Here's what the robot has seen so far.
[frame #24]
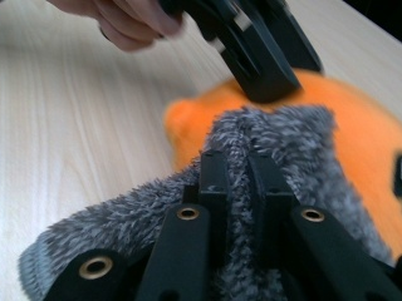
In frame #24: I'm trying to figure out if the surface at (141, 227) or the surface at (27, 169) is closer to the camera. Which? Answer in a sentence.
In the depth comparison of the surface at (141, 227) and the surface at (27, 169), the closer one is the surface at (141, 227).
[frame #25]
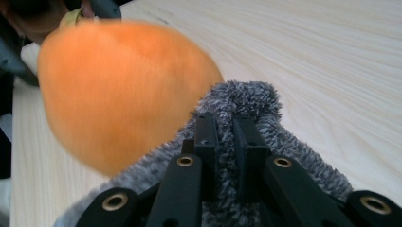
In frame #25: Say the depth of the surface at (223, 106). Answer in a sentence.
The z-distance from the camera to the surface at (223, 106) is 3.7 in.
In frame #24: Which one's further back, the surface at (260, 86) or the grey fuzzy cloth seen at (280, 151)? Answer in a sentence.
Measured from the camera, the farther of the surface at (260, 86) and the grey fuzzy cloth seen at (280, 151) is the surface at (260, 86).
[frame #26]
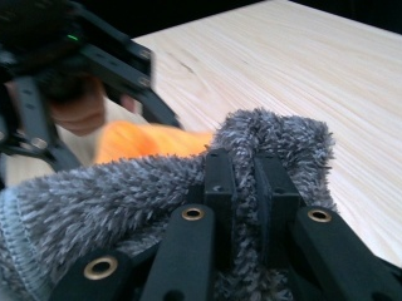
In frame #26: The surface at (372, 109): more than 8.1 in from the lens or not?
yes
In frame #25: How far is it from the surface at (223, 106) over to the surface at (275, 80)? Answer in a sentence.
The 3D distance between the surface at (223, 106) and the surface at (275, 80) comes to 5.7 in.
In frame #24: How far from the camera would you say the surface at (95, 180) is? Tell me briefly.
The scene depth at the surface at (95, 180) is 7.0 in.
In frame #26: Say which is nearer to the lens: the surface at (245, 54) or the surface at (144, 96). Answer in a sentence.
Between the surface at (245, 54) and the surface at (144, 96), the lens is nearest to the surface at (144, 96).
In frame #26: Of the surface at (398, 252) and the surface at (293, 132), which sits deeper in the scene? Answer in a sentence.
In terms of distance to the camera, between the surface at (398, 252) and the surface at (293, 132) the larger belongs to the surface at (398, 252).
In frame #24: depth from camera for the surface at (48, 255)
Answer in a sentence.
Measured from the camera, the surface at (48, 255) is 3.1 in away.
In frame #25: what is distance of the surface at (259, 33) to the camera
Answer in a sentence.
From the lens, the surface at (259, 33) is about 11.2 in away.
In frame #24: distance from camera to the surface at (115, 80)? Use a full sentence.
The camera's distance to the surface at (115, 80) comes out to 9.6 in.
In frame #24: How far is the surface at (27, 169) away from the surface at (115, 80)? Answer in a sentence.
The actual distance between the surface at (27, 169) and the surface at (115, 80) is close to 4.3 in.
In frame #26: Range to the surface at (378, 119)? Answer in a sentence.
The picture puts the surface at (378, 119) at a depth of 11.6 in.
